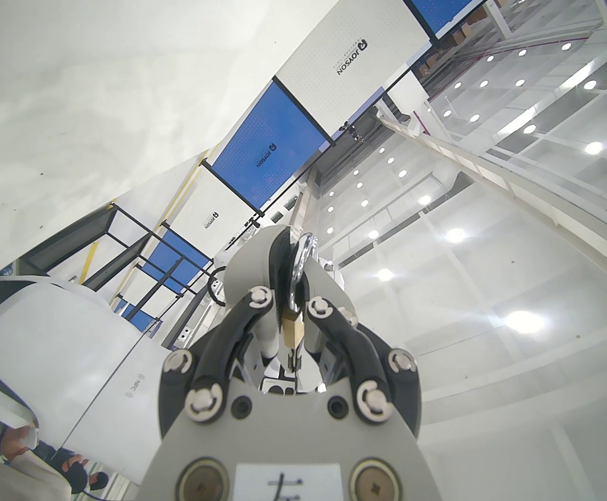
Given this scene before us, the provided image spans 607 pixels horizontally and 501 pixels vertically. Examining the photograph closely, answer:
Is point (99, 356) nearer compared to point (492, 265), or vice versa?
point (99, 356)

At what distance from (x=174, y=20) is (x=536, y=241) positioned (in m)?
9.802

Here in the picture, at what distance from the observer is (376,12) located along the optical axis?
2117mm

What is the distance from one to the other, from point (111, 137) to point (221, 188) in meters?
3.808

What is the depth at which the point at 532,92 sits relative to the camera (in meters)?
7.405

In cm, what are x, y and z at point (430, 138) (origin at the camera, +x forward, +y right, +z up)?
(939.5, 576.7, 479.0)

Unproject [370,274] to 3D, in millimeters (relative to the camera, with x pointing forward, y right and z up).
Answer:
(9485, 3136, -959)

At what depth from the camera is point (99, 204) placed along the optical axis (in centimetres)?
30.6

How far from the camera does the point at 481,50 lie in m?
9.473

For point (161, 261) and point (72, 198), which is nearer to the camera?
point (72, 198)

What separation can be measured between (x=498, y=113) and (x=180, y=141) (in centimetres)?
1235.1

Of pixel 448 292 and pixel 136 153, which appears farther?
pixel 448 292

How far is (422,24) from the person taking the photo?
82.74 inches

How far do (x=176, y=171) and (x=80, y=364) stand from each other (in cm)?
310.6

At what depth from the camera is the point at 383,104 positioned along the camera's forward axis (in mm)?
10388

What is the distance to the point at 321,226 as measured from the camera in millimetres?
11639

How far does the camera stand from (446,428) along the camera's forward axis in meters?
6.165

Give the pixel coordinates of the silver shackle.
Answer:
(301, 258)
